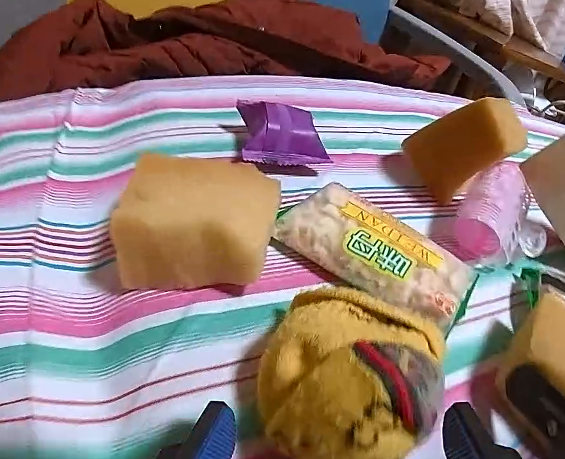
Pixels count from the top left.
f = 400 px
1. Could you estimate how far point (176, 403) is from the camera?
13.4 cm
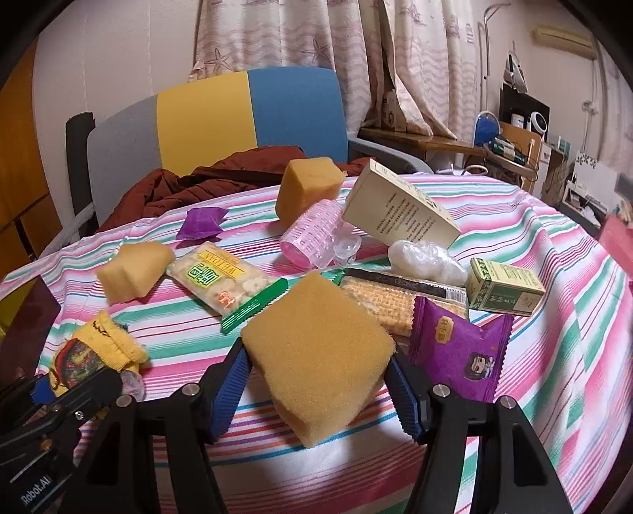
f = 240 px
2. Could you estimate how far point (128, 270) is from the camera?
16.4 cm
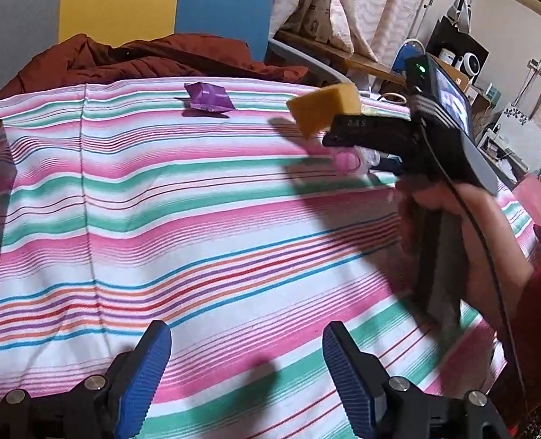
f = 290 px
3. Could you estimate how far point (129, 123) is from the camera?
27.0 cm
